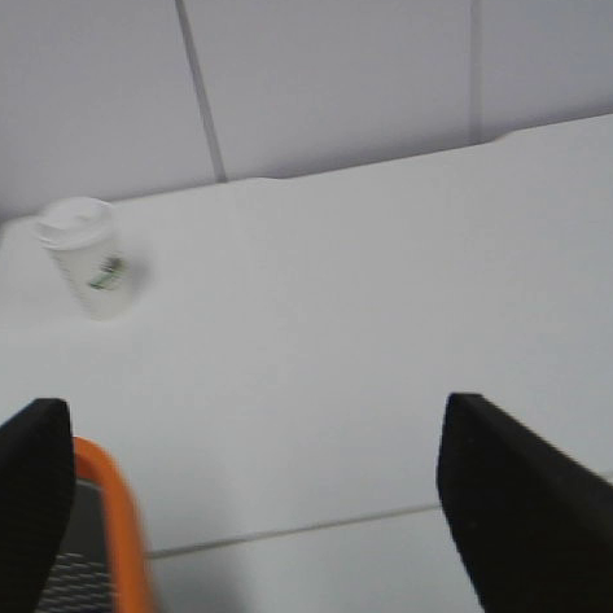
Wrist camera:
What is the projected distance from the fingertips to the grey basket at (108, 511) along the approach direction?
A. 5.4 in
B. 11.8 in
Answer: A. 5.4 in
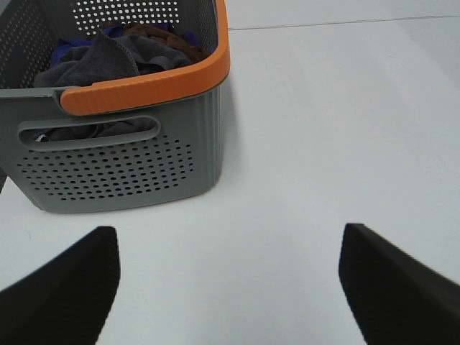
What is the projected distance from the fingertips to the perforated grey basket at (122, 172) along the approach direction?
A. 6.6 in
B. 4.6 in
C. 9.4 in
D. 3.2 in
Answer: C. 9.4 in
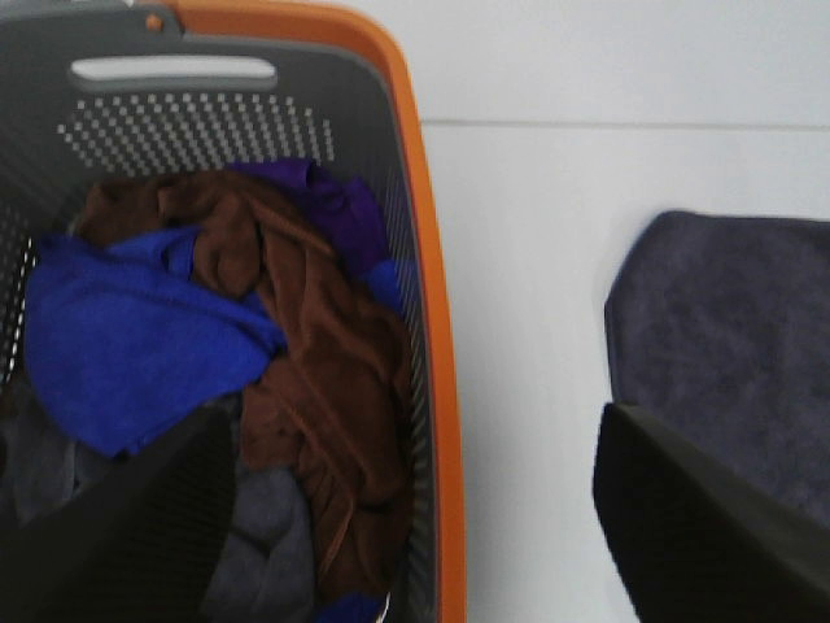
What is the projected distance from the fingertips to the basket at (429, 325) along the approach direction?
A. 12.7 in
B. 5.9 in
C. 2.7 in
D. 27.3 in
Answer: B. 5.9 in
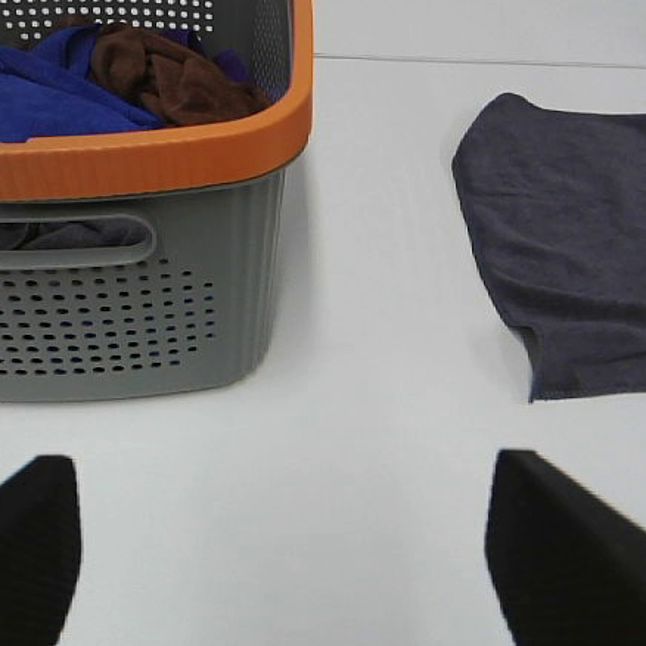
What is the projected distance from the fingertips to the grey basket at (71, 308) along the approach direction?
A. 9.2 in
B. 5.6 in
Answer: A. 9.2 in
